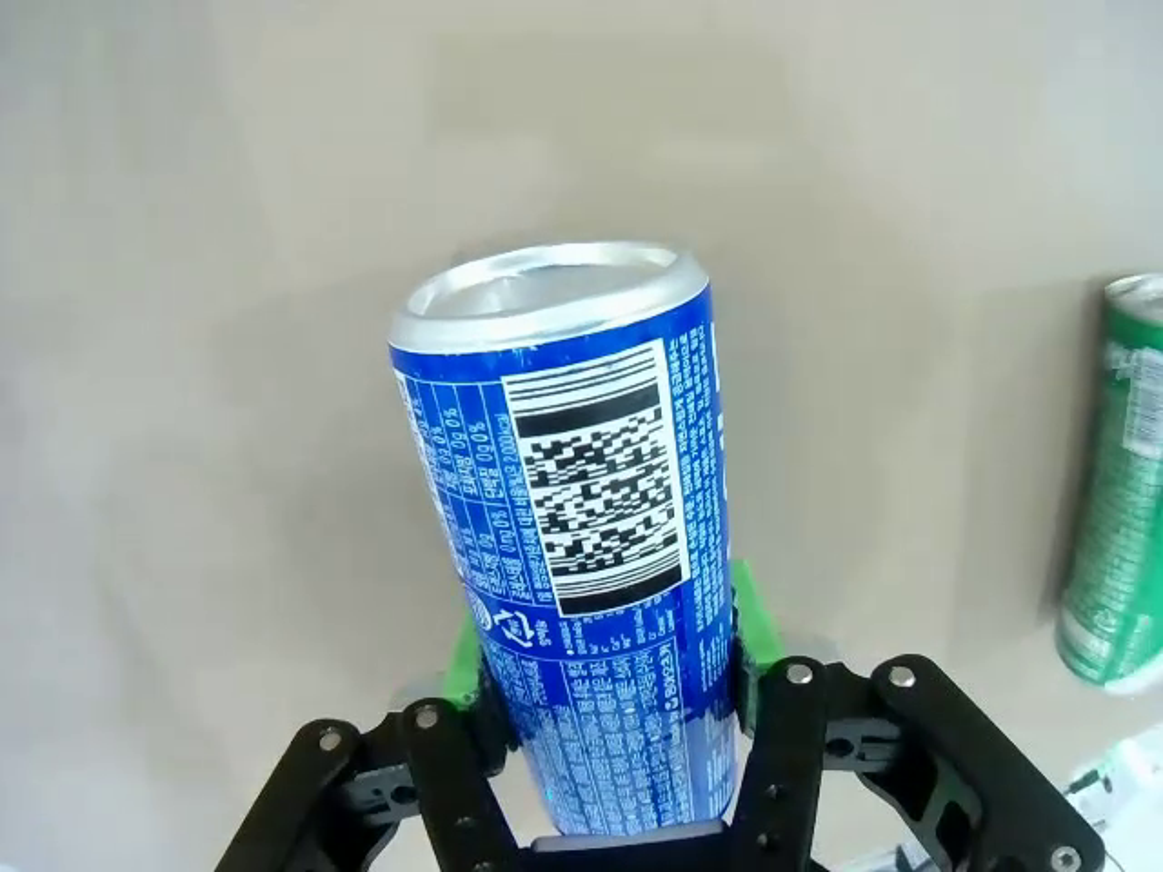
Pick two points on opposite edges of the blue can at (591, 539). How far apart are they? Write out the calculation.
True size ≈ 4.8 cm
Endpoints: (453, 553), (728, 526)
Size in pixels = √((728 − 453)² + (553 − 526)²) = 276 px
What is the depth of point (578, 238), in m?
0.148
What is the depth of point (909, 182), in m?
0.143
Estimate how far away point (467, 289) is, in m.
0.106
